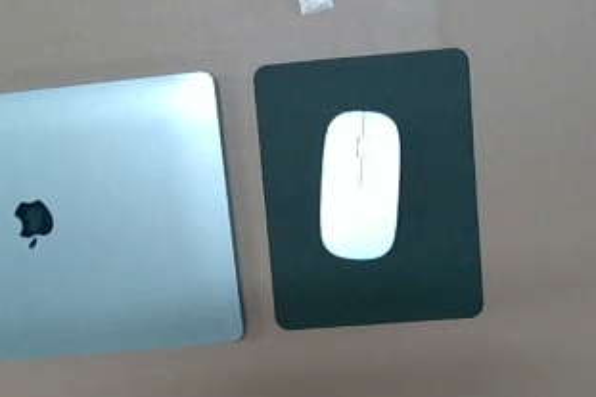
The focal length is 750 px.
**Treating the picture as a map oriented with north at the top, which is further south: the white mouse or the silver laptop?**
The silver laptop.

**Which of the silver laptop or the white mouse could be photographed in full against the smaller backdrop?**
The white mouse.

**If the white mouse and the silver laptop were moved into a crowded drawer, which would need the smaller clear patch, the white mouse or the silver laptop?**
The white mouse.

**Turn the photo upside down with a half-turn. Is the silver laptop then to the right or left of the white mouse?**
Right.

**To correct an aim that landed on the silver laptop when the white mouse was the target, which way in the image should it move, right or left?**
Right.

